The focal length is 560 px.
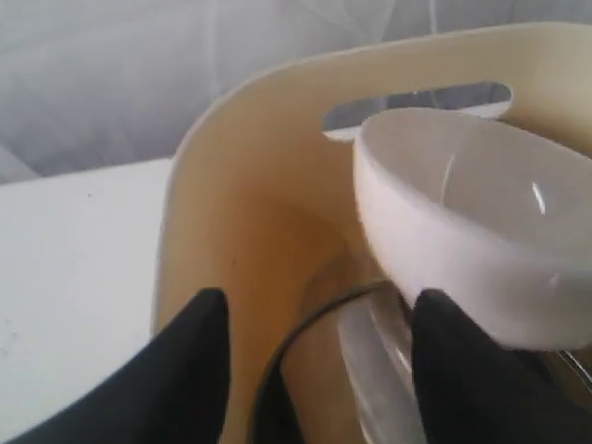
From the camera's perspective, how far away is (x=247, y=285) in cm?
24.4

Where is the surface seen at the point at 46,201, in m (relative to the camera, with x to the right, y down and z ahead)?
(-0.161, -0.014, 0.373)

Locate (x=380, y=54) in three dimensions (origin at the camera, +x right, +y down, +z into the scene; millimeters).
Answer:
(31, -62, 203)

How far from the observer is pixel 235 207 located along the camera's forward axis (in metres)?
0.229

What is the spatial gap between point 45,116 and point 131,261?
5.06 inches

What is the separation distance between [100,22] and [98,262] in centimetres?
14.0

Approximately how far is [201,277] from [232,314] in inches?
3.77

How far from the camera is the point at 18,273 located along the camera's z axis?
35.1 cm

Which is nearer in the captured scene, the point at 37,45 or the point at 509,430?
the point at 509,430

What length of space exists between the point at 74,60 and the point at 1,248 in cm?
12.5

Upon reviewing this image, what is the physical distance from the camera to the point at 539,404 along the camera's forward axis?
7.7cm

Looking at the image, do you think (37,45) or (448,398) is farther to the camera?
(37,45)

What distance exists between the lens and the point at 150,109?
1.287 ft

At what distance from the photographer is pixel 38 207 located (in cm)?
37.2

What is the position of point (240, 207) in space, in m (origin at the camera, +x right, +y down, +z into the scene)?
(-0.023, -0.006, 0.233)

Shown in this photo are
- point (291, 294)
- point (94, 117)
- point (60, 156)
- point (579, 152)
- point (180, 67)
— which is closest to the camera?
point (579, 152)

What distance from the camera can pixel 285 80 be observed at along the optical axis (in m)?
0.207

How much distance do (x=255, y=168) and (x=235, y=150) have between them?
0.017m

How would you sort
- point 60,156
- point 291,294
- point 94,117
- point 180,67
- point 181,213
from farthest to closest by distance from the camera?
point 60,156
point 94,117
point 180,67
point 291,294
point 181,213

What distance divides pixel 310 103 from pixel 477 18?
185mm

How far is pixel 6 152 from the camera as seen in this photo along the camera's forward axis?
1.384 ft

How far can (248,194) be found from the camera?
0.775ft
